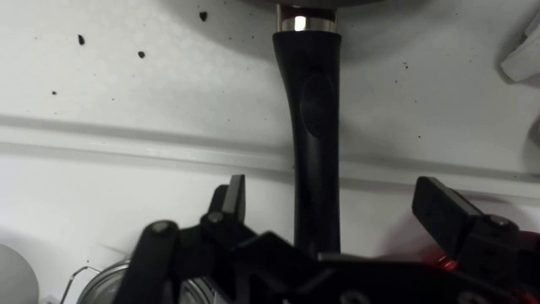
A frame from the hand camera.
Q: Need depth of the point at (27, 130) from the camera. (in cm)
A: 21.9 cm
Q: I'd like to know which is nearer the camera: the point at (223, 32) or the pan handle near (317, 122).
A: The pan handle near (317, 122)
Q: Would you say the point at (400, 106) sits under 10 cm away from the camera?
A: No
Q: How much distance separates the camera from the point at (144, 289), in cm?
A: 8.3 cm
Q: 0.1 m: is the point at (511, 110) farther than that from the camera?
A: Yes
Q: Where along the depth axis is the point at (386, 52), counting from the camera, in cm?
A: 23.9 cm
